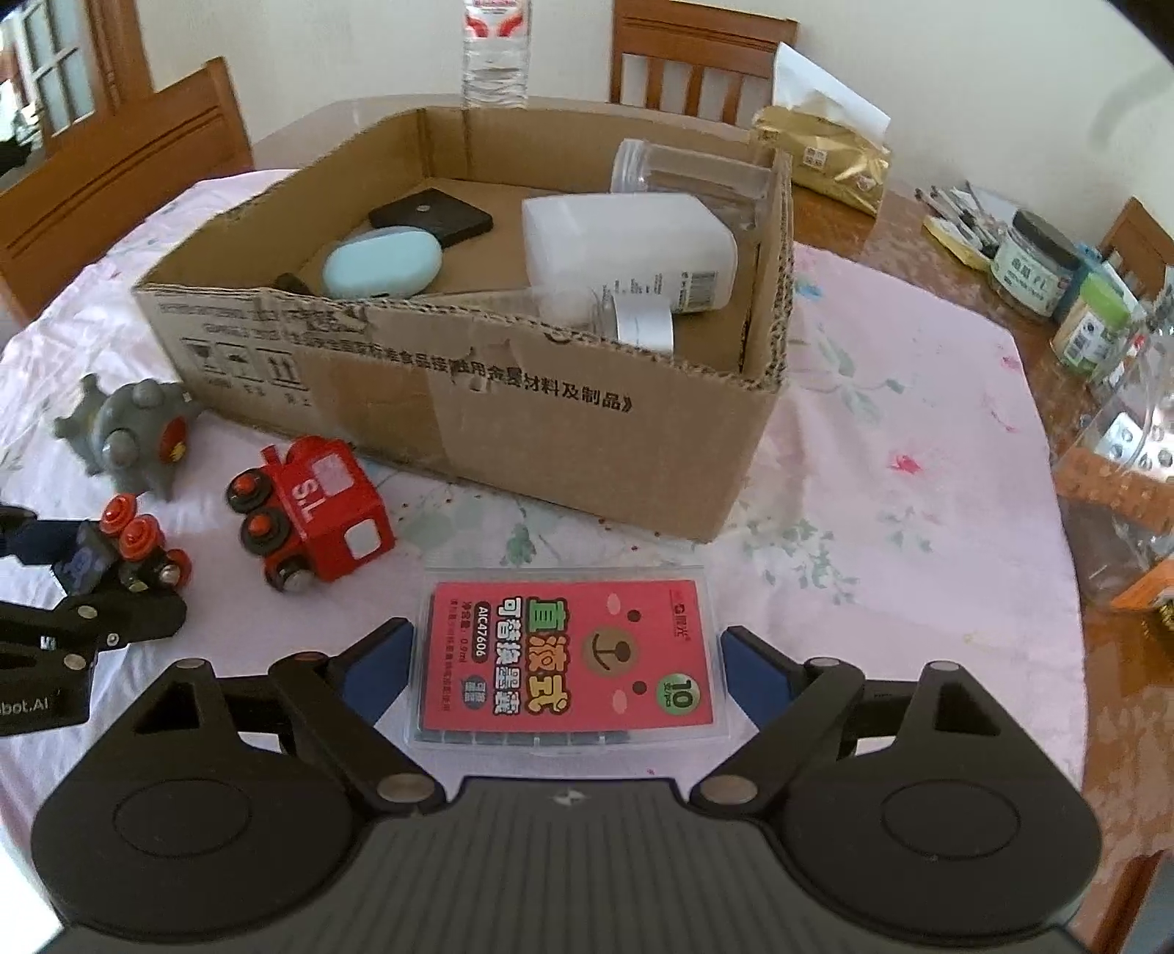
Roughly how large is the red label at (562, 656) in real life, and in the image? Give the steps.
Real size ~ 6.9 cm
Edge pixels: (427, 658), (705, 655)
Size in pixels = sqrt((705 - 427)**2 + (658 - 655)**2) = 278 px
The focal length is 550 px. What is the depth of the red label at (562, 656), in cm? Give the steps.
Depth = focal length * real size / size in pixels = 550 * 6.9 / 278 = 13.7 cm
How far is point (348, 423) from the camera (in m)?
0.188
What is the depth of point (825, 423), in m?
0.226
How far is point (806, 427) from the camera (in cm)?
22.4
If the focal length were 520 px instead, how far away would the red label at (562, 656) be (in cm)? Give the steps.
Depth = focal length * real size / size in pixels = 520 * 6.9 / 278 = 12.9 cm
